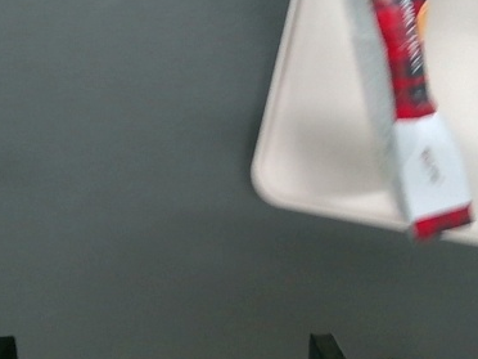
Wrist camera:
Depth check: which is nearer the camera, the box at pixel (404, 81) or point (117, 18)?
The box at pixel (404, 81).
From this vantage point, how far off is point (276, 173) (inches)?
About 17.4 inches.
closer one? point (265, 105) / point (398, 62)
I'd say point (398, 62).
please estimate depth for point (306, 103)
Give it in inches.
That's 16.7 inches.
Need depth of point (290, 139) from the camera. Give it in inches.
Roughly 17.1 inches from the viewpoint.
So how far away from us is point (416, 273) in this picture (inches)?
Point (416, 273) sits about 19.0 inches away.
